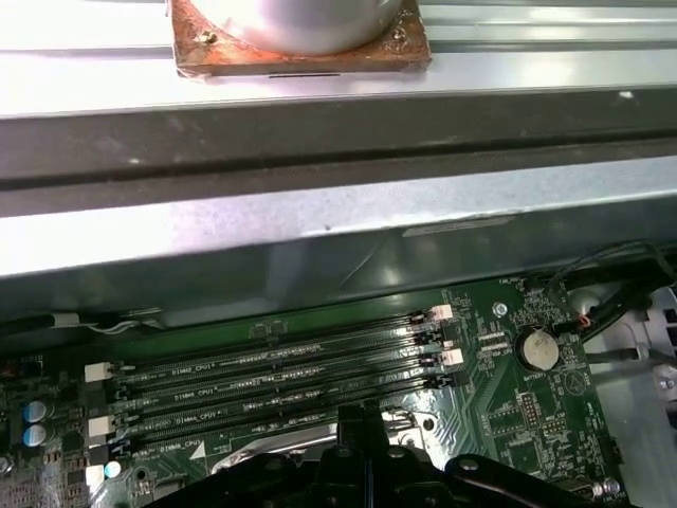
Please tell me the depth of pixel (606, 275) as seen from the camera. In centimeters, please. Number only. 25.3
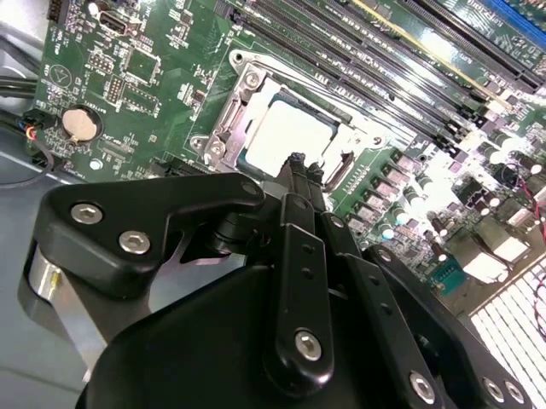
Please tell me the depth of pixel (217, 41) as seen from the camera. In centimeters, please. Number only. 18.0
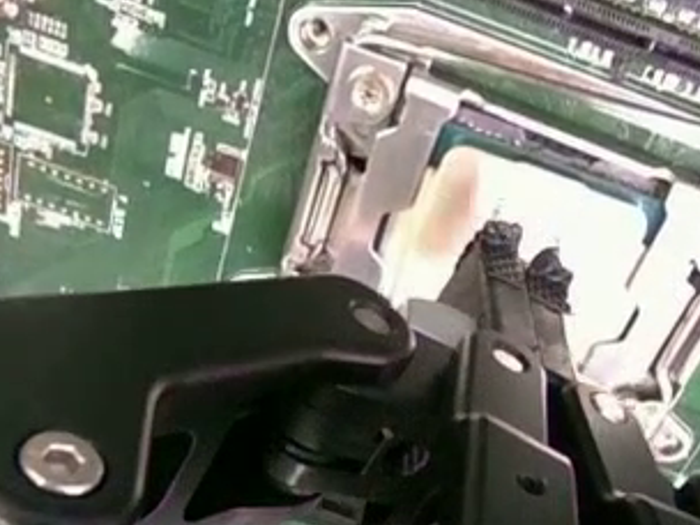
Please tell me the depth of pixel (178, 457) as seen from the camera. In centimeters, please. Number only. 9.5
